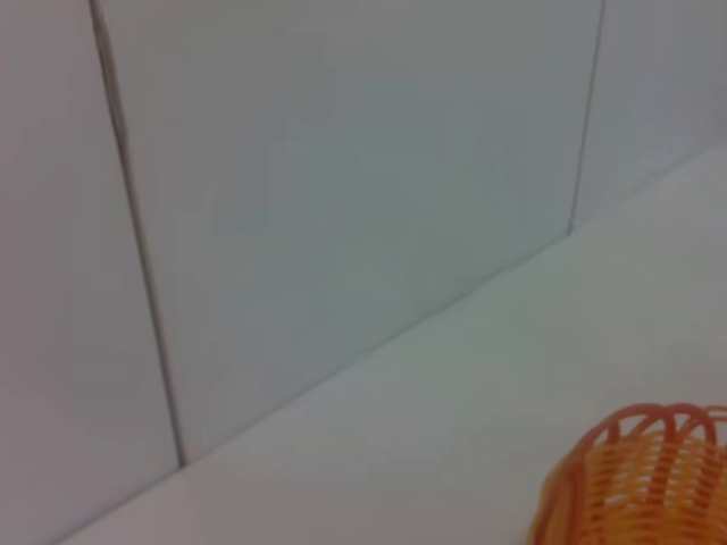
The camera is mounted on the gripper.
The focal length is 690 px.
Q1. Which sits in front relative to the camera, point <81, 283> or point <454, 74>? Reply in plain English.
A1. Should be point <81, 283>.

Q2. Which is nearer in depth, point <502, 95> or point <331, 231>? Reply in plain English.
A2. That's point <331, 231>.

Q3. Find the depth of the tiled wall @ <341, 169>. Roughly is fine. Reply in plain English.
A3. Maybe 38 centimeters.

Q4. Give me the range from the camera to point <189, 382>. Roughly is fine. Reply in plain English.
A4. Close to 36 centimeters.

Q5. What distance separates point <172, 299> from the camera? Roughly is fine. Reply in plain English.
A5. 33 centimeters.

Q6. How far is point <394, 350> to the tiled wall @ <341, 169>? Roughly is fine. Reply in plain English.
A6. Roughly 15 centimeters in a straight line.

Q7. What's the depth of point <394, 350> in this frame? Roughly is fine. Reply in plain English.
A7. Depth: 47 centimeters.

